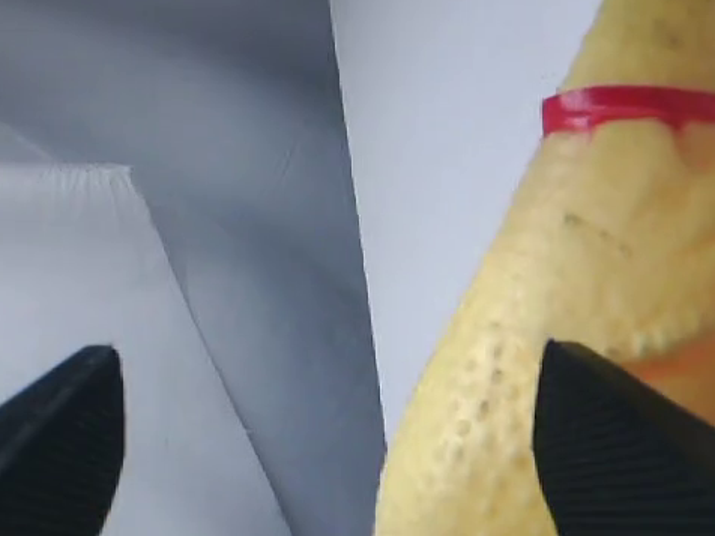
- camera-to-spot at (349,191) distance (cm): 92.2
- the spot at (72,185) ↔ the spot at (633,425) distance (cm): 75.3
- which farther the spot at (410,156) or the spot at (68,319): spot at (68,319)
